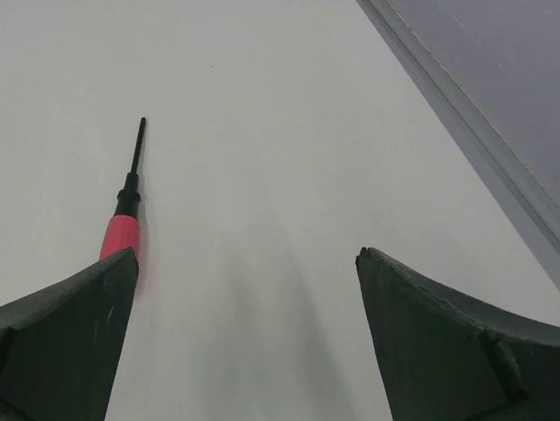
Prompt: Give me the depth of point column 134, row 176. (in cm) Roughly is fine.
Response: 28 centimetres

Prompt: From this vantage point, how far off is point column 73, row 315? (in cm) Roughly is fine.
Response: 9 centimetres

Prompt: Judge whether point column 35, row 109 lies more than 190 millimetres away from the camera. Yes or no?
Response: yes

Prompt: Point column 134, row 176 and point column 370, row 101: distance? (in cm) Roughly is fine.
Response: 21 centimetres

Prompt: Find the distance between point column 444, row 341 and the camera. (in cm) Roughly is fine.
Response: 9 centimetres

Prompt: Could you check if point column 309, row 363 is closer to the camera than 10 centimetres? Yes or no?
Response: no

